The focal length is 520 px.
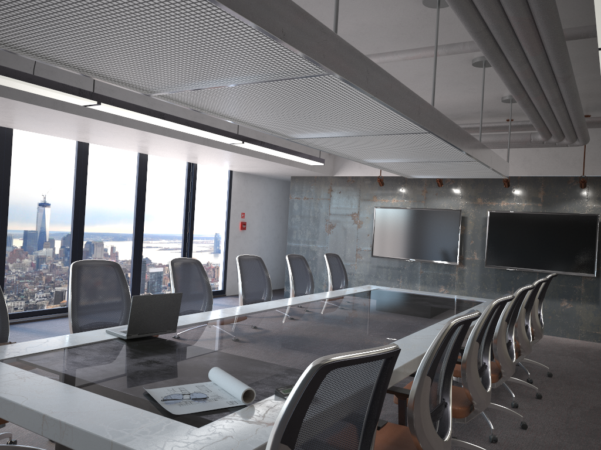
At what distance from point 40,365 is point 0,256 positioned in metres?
4.92

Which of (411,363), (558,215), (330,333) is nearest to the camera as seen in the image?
(411,363)

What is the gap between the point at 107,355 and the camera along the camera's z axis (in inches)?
112

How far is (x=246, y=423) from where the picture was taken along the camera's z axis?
199 centimetres

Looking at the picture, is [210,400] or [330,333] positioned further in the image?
[330,333]

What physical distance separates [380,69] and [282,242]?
30.7ft

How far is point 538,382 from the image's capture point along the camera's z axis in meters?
5.51

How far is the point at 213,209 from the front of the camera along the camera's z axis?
33.5 feet

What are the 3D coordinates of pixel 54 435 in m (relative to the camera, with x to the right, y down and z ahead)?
(-0.91, 0.78, 1.93)

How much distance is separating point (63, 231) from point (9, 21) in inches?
229

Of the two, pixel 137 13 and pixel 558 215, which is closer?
pixel 137 13

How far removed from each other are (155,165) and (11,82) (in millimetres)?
5116

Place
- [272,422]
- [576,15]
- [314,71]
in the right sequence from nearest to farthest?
[272,422] < [314,71] < [576,15]

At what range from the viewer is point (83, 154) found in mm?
7729

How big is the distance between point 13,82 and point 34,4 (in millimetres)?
2121

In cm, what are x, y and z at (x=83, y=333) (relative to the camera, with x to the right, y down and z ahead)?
(-139, 69, 332)

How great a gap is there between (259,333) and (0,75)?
103 inches

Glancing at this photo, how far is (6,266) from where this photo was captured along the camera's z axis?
6.84 metres

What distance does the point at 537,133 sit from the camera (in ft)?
22.3

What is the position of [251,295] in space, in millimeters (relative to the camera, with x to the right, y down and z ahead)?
(-520, 744, 5520)

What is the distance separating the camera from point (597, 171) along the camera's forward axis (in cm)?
799

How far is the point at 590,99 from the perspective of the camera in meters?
6.66
